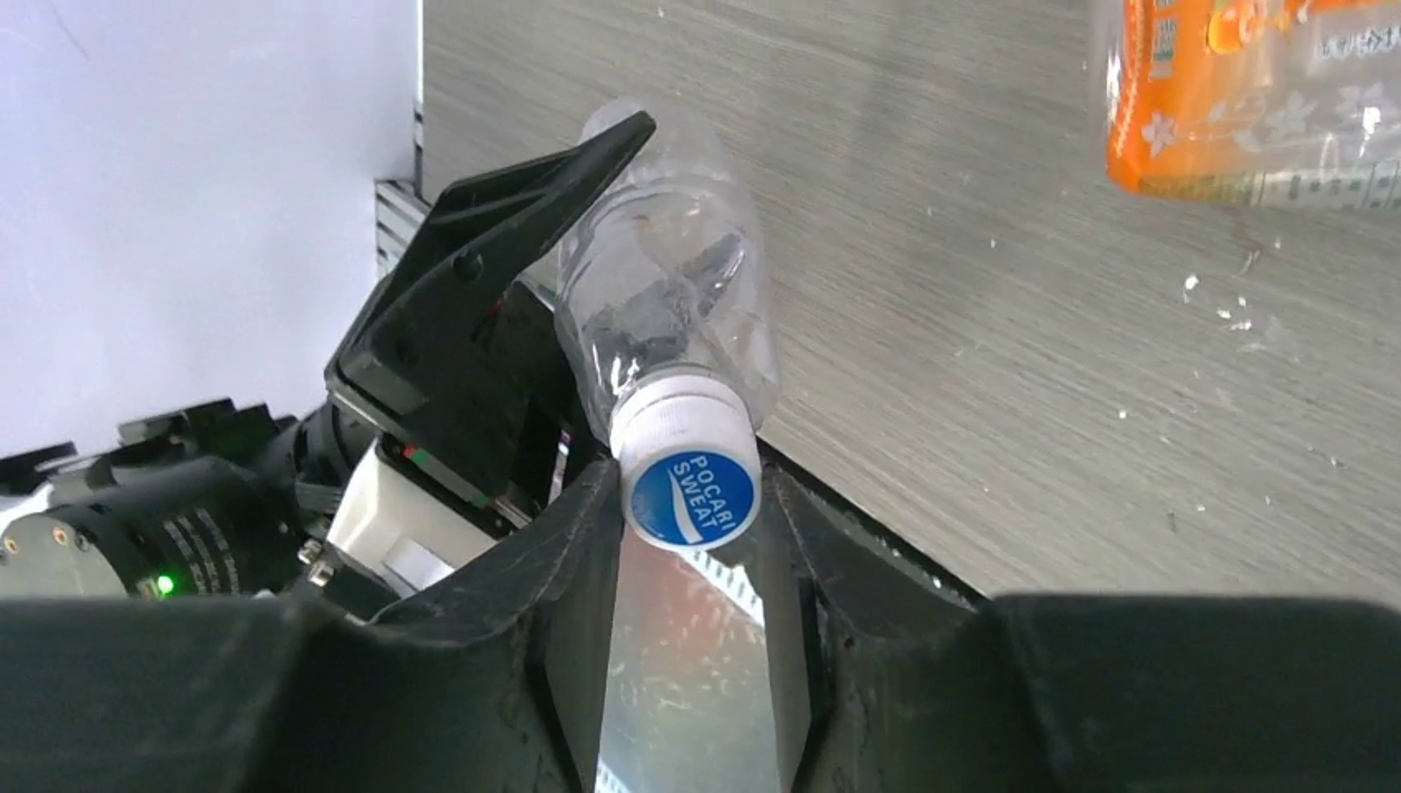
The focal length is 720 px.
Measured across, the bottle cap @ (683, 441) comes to 2.7 cm.
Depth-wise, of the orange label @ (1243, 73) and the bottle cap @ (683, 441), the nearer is the bottle cap.
